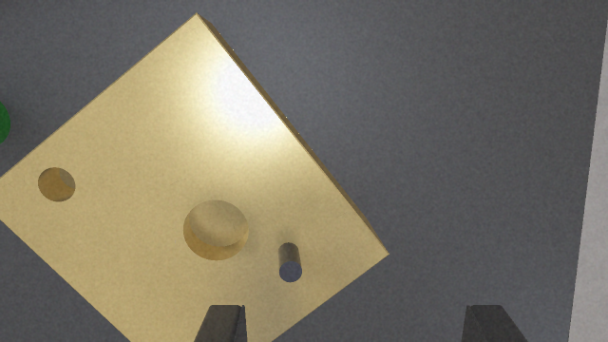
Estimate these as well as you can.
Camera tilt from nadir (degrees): 15°
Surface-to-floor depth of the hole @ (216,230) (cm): 1.3 cm
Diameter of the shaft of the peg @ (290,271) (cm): 0.8 cm
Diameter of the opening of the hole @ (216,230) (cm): 2.4 cm
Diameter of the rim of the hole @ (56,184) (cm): 1.2 cm
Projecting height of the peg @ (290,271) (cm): 1.6 cm
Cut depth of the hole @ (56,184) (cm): 1.6 cm
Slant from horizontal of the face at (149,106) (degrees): 0°
